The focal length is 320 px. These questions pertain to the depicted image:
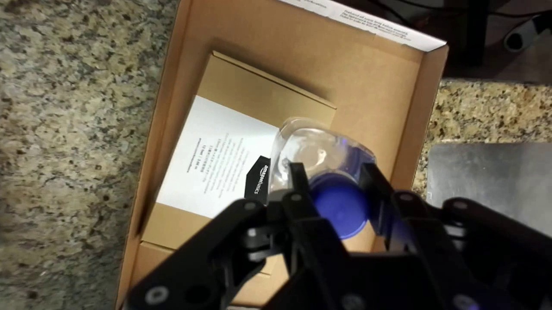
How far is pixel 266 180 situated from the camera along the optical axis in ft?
1.25

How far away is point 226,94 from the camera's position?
35.7 cm

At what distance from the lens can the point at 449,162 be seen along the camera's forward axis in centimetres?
47.2

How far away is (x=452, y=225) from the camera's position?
0.12m

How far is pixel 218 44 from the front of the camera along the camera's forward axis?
37.0cm

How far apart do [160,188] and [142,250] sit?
0.09m

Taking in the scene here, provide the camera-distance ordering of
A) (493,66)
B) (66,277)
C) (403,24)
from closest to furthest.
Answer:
(66,277) < (403,24) < (493,66)

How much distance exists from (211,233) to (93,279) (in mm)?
355

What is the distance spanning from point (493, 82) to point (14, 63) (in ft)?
2.00

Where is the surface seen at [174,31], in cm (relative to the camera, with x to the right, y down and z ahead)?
(-10.8, -13.0, 33.0)

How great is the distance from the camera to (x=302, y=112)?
0.38 m

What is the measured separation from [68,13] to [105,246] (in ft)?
0.86

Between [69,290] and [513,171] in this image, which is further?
[513,171]

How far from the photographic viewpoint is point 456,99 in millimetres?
461

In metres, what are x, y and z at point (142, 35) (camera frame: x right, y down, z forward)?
(-0.152, -0.135, 0.354)

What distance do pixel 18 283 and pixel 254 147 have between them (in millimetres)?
305

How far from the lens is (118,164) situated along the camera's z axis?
1.198ft

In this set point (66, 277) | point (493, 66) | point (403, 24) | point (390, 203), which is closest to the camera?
point (390, 203)

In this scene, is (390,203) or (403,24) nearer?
(390,203)

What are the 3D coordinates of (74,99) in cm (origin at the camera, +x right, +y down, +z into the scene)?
(-22.3, -6.2, 34.7)

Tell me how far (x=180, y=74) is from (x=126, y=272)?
0.23 metres

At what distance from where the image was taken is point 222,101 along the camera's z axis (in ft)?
1.17

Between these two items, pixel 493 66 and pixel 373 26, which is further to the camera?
pixel 493 66
